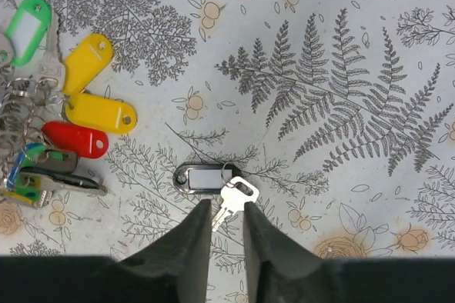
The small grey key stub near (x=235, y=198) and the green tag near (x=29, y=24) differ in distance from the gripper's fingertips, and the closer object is the small grey key stub.
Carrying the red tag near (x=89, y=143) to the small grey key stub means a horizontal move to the right in the frame.
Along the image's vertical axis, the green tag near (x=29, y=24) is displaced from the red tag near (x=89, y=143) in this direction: up.
